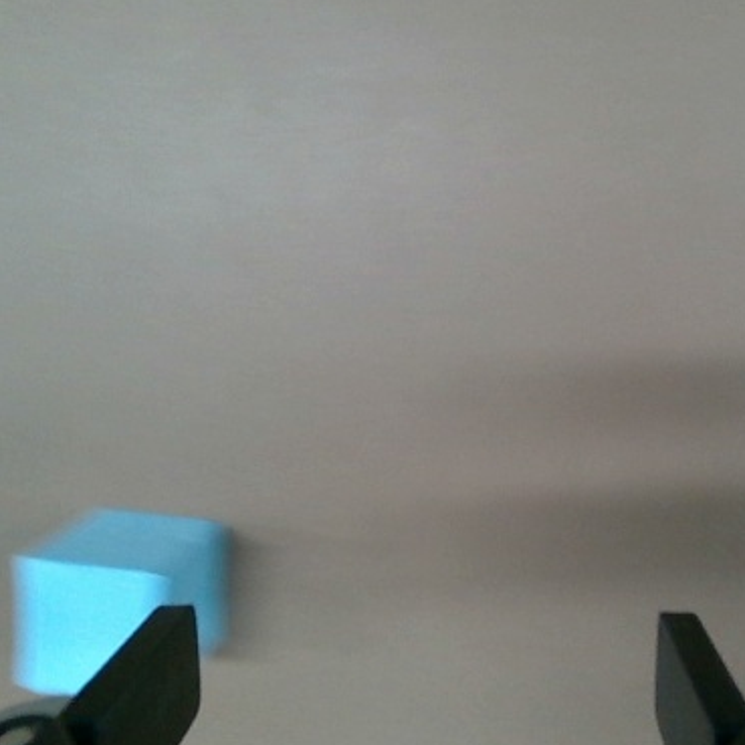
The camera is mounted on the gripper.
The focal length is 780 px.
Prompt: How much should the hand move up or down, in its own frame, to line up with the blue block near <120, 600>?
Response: 6.4 cm down

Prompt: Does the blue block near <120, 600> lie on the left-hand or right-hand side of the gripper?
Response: left

